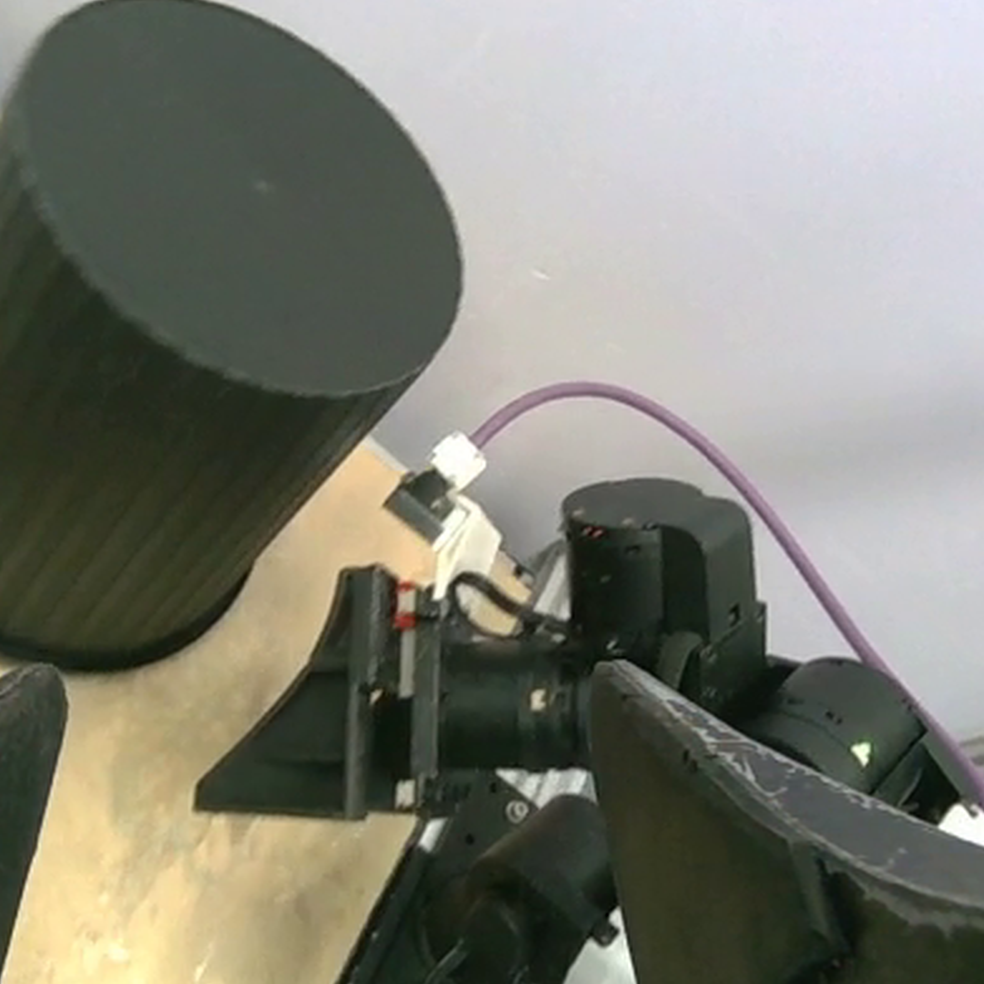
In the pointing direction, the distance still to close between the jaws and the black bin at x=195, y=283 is 0.21 m.
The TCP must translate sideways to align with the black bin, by 0.05 m to the left.
